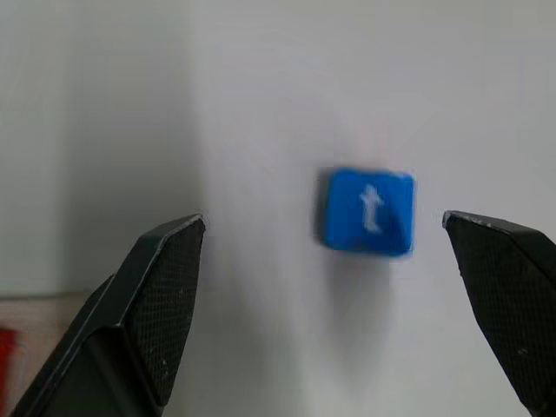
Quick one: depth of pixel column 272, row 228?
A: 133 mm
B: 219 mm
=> A
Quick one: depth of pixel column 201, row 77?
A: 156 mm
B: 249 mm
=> A
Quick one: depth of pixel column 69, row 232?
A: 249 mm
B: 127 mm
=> B
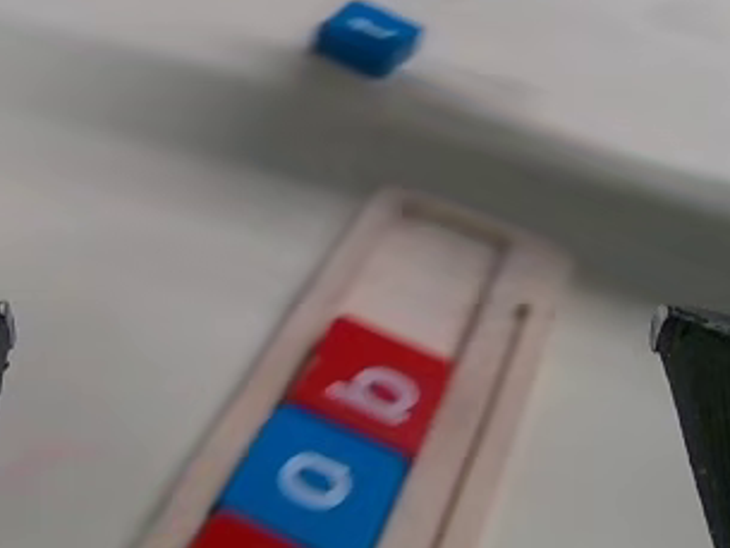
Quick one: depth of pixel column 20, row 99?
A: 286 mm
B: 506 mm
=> A
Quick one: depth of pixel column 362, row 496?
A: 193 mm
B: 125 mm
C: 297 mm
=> A
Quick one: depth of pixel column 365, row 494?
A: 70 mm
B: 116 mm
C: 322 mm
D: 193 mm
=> D
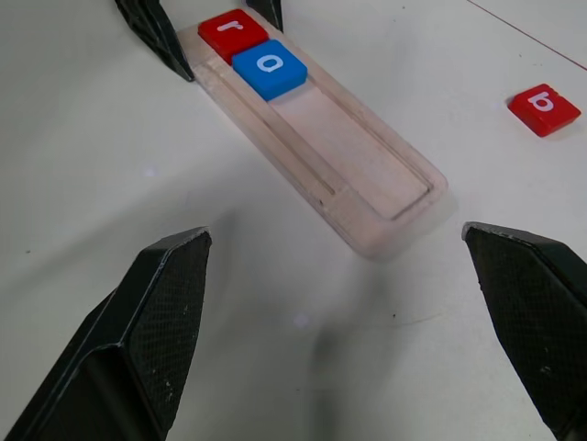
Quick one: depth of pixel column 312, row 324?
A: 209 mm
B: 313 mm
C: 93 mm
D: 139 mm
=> D
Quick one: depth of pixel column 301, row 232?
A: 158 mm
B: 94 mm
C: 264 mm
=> A
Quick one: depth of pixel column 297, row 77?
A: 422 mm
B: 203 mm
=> B
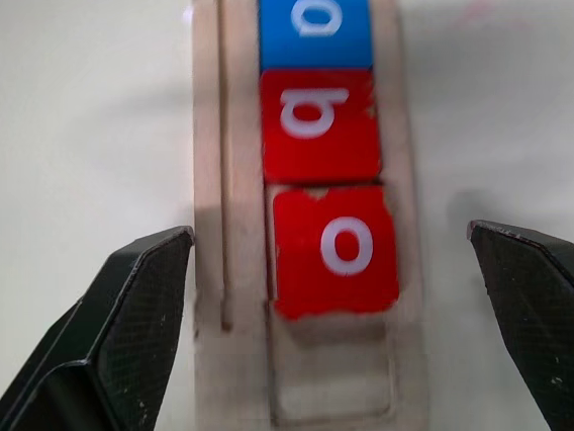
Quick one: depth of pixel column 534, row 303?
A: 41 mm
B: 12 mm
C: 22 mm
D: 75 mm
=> D
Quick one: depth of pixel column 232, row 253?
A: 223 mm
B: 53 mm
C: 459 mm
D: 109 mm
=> D
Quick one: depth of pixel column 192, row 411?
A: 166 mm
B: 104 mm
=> B
